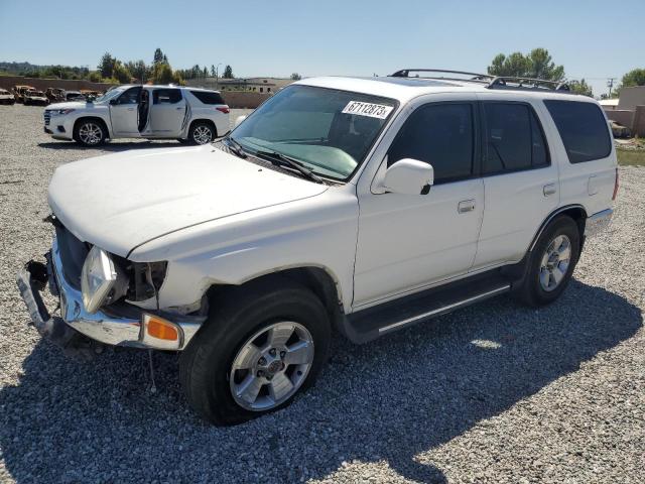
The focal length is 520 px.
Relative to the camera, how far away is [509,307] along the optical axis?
194 inches

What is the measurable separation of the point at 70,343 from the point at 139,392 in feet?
2.05

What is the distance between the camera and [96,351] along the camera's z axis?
9.31 ft

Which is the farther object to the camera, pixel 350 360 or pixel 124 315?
pixel 350 360

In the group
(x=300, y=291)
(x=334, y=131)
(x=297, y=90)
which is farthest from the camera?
(x=297, y=90)

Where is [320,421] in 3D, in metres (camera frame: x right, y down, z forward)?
(-0.01, 1.08, 3.11)

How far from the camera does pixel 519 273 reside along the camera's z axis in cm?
448

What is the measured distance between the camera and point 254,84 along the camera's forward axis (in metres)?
61.8

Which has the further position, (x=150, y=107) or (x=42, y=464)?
(x=150, y=107)

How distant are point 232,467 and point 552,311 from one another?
3.49 meters

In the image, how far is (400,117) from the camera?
11.0 ft

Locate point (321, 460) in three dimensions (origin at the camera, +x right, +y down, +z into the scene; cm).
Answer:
(0, 118, 281)

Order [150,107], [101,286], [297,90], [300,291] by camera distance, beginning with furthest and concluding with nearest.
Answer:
[150,107], [297,90], [300,291], [101,286]

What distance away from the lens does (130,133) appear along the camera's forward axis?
13914mm

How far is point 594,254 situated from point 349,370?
4.56 metres

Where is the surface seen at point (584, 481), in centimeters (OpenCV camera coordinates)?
(142, 130, 282)

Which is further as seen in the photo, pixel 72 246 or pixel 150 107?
pixel 150 107

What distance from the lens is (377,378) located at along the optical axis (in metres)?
3.60

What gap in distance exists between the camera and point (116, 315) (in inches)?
101

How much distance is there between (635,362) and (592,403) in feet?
2.86

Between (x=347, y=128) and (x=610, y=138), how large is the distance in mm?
3027

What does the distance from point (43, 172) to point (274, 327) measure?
27.9ft

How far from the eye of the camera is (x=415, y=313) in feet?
11.8
